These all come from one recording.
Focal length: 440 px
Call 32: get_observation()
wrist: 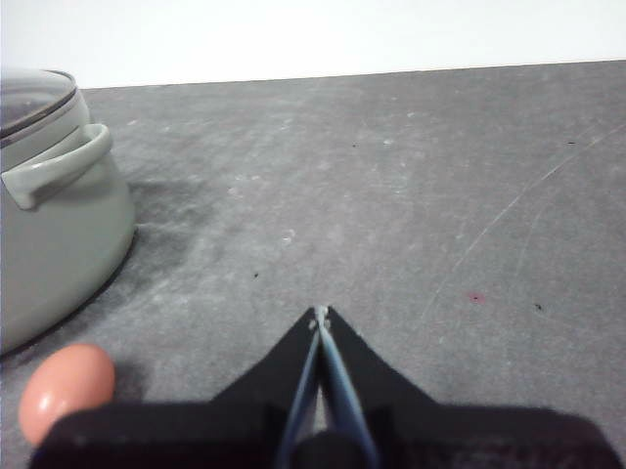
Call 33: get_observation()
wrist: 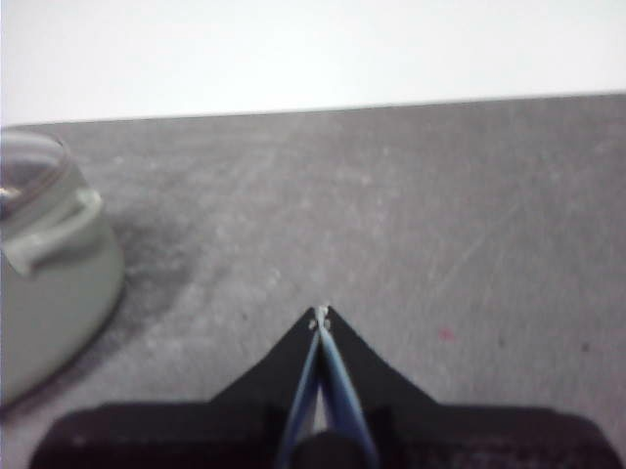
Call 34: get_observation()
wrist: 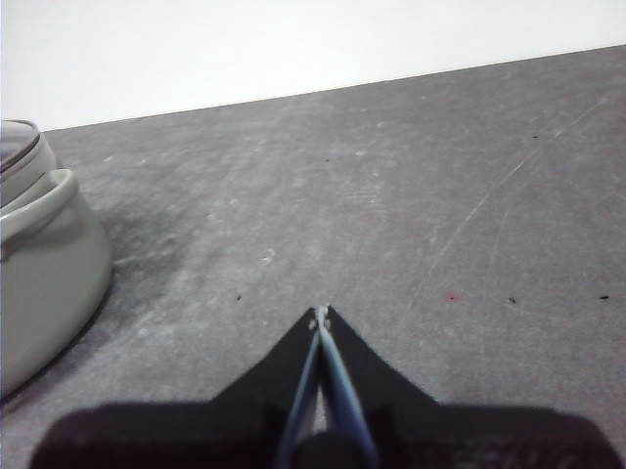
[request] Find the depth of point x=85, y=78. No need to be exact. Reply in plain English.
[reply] It's roughly 0.83 metres from the lens.
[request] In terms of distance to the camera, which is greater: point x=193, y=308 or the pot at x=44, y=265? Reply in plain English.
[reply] Point x=193, y=308 is more distant.
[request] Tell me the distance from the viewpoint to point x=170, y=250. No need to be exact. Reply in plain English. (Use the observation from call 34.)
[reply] Maybe 0.42 metres.
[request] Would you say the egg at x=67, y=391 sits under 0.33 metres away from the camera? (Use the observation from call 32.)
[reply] Yes.
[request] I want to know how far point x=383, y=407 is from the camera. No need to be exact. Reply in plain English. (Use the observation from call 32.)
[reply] About 0.07 metres from the camera.
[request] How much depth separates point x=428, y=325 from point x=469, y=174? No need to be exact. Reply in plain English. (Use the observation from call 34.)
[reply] 0.14 metres farther.
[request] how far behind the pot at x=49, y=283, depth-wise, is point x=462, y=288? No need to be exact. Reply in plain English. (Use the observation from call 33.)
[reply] Around 0.06 metres deeper.
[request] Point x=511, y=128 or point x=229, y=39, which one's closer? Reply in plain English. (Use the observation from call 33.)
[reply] point x=511, y=128
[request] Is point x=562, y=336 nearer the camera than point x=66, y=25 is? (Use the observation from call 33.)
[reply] Yes.
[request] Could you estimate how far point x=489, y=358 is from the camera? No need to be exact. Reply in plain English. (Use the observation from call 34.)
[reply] 0.25 metres or so.
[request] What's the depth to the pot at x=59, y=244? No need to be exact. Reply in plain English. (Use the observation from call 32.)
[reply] It's roughly 0.28 metres from the lens.
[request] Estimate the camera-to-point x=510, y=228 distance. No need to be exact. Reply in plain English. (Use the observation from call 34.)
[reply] 0.34 metres or so.
